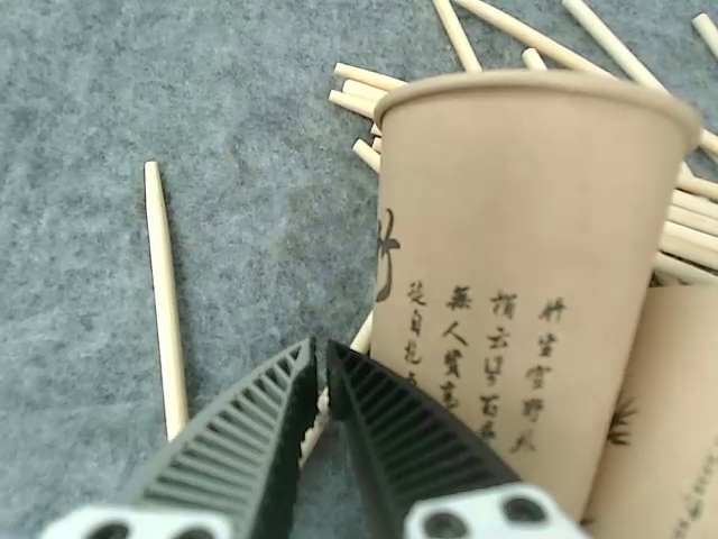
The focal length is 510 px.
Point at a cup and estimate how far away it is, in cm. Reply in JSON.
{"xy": [527, 281], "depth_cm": 10.7}
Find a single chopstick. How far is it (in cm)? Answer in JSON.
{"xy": [164, 292], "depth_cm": 16.1}
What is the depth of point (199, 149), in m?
0.170
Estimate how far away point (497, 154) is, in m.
0.104
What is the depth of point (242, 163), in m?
0.171
